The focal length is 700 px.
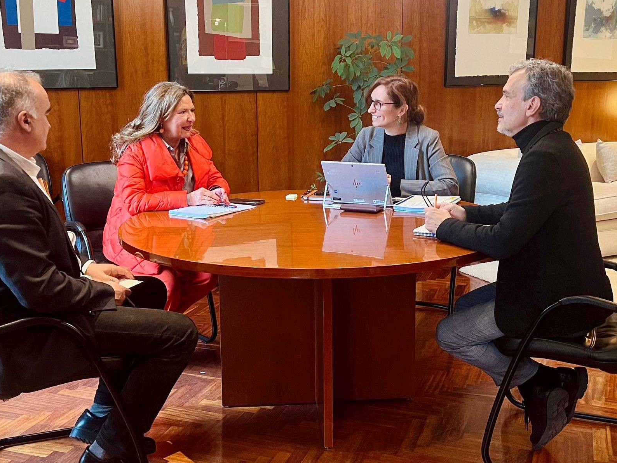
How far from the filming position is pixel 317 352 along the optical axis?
2.90m

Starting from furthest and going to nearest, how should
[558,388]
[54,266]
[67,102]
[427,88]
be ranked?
[427,88], [67,102], [558,388], [54,266]

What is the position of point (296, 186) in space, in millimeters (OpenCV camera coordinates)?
(-93, -344, 5324)

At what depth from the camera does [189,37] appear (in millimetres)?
4705

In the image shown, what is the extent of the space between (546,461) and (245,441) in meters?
1.14

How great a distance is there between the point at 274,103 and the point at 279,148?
0.33m

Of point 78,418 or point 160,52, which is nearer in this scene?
point 78,418

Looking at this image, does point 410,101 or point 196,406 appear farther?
point 410,101

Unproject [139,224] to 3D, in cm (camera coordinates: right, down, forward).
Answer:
(-72, -3, 298)

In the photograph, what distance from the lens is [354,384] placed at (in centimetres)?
304

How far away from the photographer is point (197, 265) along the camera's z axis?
2.29 meters

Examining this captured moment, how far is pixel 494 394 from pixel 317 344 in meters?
0.90

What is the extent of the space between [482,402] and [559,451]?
0.46 m

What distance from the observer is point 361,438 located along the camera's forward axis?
277 cm

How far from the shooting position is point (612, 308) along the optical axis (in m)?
2.19

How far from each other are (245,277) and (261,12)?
2721 millimetres

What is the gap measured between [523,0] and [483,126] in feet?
3.58

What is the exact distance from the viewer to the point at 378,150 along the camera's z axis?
3.84m

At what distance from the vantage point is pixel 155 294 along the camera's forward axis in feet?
9.55

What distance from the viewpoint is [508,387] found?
8.21 ft

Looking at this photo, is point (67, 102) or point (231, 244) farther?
point (67, 102)

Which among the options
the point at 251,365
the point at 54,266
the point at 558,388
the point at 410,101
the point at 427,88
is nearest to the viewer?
the point at 54,266

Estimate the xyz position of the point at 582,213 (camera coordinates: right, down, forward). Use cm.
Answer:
(91, -6, 234)
